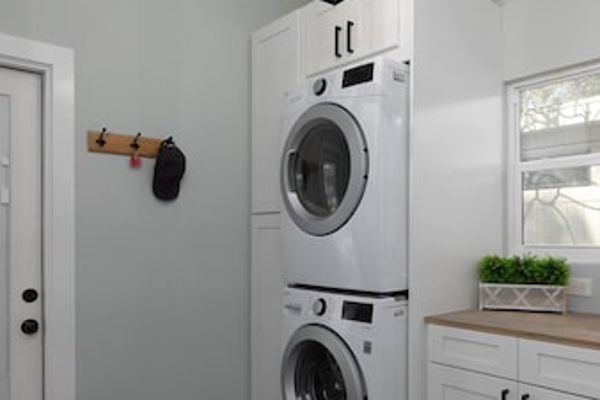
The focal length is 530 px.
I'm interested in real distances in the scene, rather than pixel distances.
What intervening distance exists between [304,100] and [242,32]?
93 cm

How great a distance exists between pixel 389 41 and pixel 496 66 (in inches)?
26.9

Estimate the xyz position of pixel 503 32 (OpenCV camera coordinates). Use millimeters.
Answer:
(1023, -830, 2665)

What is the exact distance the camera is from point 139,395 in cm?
263

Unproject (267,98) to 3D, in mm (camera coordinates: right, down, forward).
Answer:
(-172, -549, 2997)

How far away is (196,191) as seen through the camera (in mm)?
2890

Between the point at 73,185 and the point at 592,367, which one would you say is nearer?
the point at 592,367

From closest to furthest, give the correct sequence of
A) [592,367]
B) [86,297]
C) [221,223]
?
[592,367] → [86,297] → [221,223]

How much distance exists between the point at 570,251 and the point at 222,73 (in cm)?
204

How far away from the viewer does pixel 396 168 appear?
6.97 feet

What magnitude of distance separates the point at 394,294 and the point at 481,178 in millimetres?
788

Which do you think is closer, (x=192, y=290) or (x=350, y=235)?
(x=350, y=235)

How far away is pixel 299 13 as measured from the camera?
2787 millimetres

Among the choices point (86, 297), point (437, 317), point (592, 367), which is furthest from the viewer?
point (86, 297)

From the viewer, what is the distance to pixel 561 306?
222 centimetres

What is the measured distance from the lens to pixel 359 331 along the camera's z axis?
6.90ft

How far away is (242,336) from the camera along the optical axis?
302cm

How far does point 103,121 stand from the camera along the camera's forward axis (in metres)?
2.62

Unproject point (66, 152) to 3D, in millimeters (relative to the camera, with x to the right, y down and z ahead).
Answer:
(-1039, -206, 2489)

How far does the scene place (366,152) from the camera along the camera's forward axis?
2118mm

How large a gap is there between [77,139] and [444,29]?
172 cm

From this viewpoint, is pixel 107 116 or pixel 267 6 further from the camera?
pixel 267 6

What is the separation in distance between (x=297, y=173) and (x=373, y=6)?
0.80m
